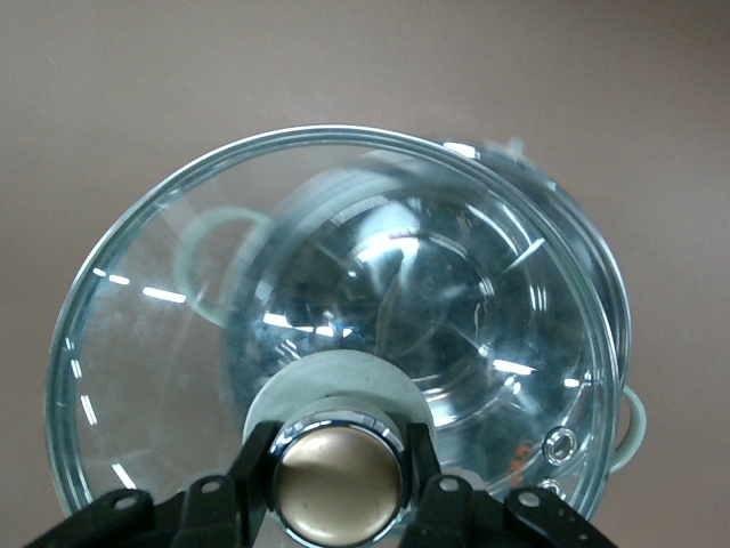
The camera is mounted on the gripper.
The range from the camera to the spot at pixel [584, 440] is 0.207 m.
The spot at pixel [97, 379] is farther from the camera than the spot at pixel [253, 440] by 0.068 m.
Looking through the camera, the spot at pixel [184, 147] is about 0.359 m away.
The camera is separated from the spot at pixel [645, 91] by 0.361 m.
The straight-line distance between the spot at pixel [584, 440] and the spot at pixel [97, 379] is 0.235 m.
